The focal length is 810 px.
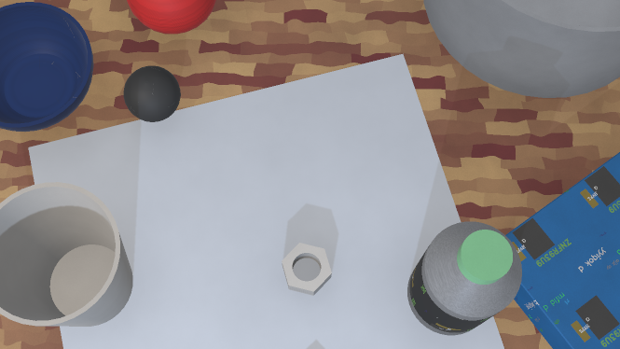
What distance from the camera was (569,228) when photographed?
22.45 inches

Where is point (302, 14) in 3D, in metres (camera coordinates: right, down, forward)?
(-0.006, -0.131, 0.662)

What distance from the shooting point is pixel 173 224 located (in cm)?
60.6

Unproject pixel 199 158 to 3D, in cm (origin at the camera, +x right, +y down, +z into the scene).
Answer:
(-8.5, -1.3, 62.2)

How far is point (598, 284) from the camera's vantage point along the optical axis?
0.558 metres

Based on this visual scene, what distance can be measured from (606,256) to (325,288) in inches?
7.78

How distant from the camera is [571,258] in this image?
0.564m

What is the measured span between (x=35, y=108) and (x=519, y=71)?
372 millimetres

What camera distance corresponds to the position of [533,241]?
22.32 inches

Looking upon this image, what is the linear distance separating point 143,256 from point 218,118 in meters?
0.122

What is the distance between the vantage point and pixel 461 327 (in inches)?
21.20

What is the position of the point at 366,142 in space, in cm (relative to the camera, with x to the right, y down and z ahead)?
(4.4, -2.5, 62.7)

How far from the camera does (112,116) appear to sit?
0.633 metres

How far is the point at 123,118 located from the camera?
63.3 centimetres

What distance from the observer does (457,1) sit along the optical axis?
58.6 centimetres
